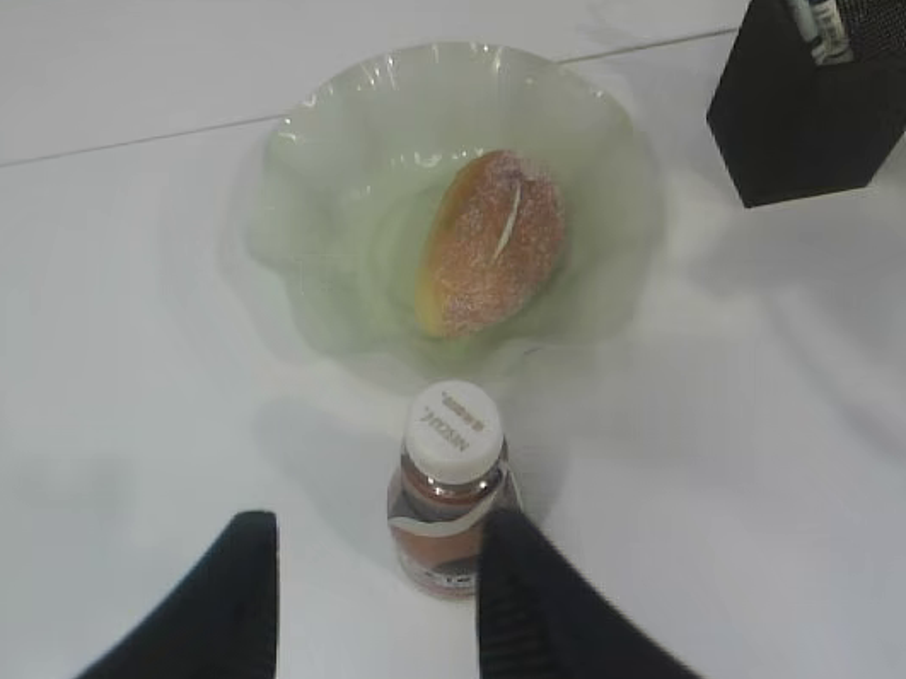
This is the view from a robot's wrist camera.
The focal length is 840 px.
Planning a pinch grasp on the bread at pixel <493, 244>: how wide is it, in cm? Answer in JSON.
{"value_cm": 6.6}

Report the depth value at the bread at pixel <493, 244>. Report lengths in cm. Answer in JSON.
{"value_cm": 41.8}

Could you estimate how far the pen holder at pixel <801, 128> is from the camera, in cm? Answer in JSON.
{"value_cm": 42.6}

What's the biggest dimension of the bread at pixel <493, 244>, in cm? Answer in JSON.
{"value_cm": 9.8}

